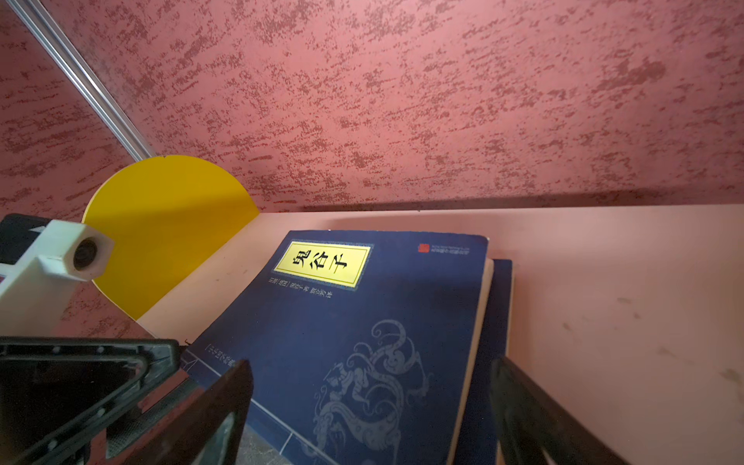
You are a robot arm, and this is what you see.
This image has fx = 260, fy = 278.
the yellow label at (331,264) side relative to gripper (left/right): left
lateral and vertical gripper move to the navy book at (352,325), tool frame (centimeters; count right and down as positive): [-1.0, 3.0]
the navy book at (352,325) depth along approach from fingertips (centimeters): 5.3
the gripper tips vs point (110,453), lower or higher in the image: higher
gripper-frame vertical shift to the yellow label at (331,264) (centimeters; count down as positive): 2.5
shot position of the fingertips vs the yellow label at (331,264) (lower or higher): lower
